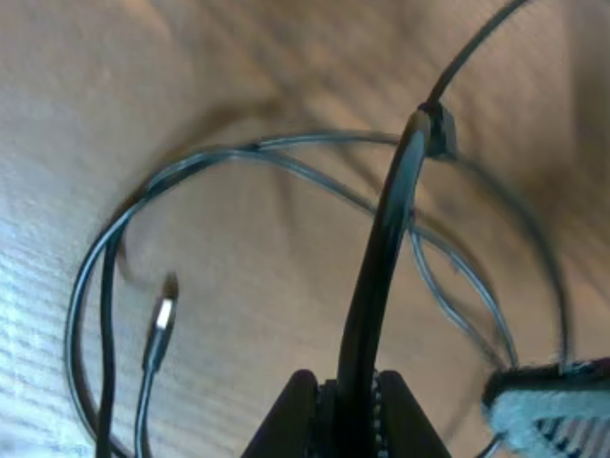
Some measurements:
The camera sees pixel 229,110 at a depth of 10in.
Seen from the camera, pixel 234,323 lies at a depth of 11in.
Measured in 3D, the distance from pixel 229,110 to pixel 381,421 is 8in.
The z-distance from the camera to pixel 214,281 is 11in.
